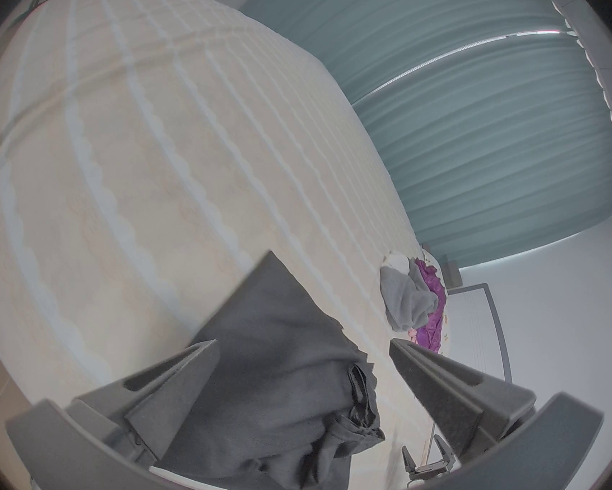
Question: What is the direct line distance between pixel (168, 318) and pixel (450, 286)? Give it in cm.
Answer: 180.0

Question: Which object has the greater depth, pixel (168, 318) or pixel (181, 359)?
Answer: pixel (168, 318)

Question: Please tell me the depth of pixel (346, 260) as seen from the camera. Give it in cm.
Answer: 33.3

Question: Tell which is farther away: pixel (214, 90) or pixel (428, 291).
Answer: pixel (428, 291)

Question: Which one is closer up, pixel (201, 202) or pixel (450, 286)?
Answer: pixel (201, 202)

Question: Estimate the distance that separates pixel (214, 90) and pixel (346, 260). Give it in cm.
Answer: 34.8

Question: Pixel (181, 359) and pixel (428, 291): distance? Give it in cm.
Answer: 52.7

